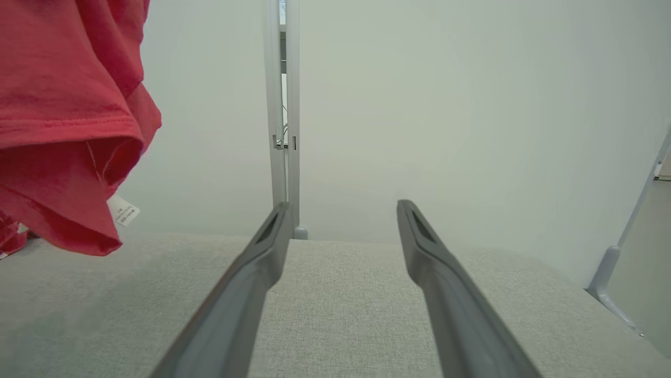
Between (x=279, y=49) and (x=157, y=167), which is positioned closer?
(x=279, y=49)

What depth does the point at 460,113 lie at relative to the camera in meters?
0.64

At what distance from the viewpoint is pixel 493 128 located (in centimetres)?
65.1

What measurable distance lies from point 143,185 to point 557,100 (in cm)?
112.7

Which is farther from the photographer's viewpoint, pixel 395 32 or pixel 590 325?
pixel 395 32

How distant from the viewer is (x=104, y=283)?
31.8cm

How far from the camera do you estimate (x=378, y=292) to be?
0.33m

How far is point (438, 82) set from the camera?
0.62 meters

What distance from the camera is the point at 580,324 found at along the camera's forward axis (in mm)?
300

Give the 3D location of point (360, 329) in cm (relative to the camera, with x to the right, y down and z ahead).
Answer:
(2.8, 15.1, 27.6)

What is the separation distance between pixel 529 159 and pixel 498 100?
184 mm

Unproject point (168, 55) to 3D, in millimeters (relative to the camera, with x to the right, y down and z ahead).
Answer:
(-406, -323, 622)

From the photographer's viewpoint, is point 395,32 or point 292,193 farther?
point 292,193

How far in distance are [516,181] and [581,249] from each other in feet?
1.08

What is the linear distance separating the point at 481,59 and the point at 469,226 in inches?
17.16

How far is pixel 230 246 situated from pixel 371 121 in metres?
0.44

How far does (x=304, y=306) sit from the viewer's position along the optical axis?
0.981ft

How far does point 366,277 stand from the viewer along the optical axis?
35.9cm

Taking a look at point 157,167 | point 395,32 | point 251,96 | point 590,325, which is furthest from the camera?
point 157,167

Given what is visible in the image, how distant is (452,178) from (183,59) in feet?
2.45

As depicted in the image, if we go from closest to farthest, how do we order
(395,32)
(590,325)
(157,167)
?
(590,325), (395,32), (157,167)

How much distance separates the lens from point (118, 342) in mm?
243

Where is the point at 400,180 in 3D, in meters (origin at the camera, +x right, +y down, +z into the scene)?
(0.178, -0.020, 0.703)
